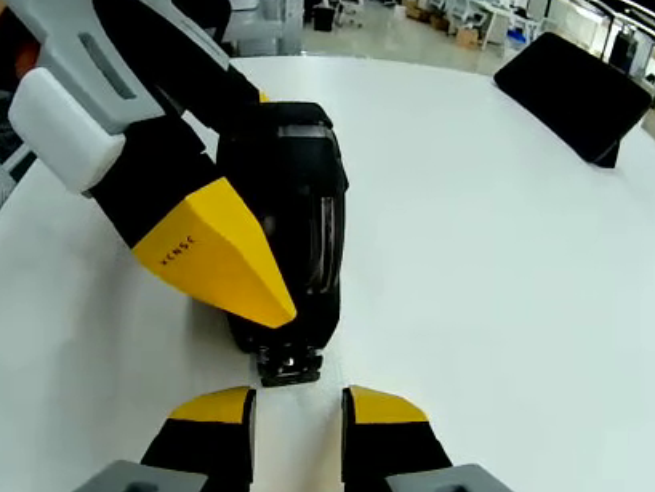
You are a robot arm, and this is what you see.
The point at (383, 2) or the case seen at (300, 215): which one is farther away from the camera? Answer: From the camera's viewpoint, the farther of the point at (383, 2) and the case seen at (300, 215) is the point at (383, 2).
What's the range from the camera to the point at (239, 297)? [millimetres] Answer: Seen from the camera, the point at (239, 297) lies at a depth of 87 mm.
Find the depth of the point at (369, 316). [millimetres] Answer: Relative to the camera, the point at (369, 316) sits at a depth of 157 mm.
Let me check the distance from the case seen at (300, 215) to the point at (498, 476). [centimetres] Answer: The real-world distance between the case seen at (300, 215) and the point at (498, 476) is approximately 13.5 cm.
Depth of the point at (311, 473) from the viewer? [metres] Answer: From the viewpoint of this photo, the point at (311, 473) is 0.107 m away.
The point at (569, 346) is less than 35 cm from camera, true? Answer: Yes.
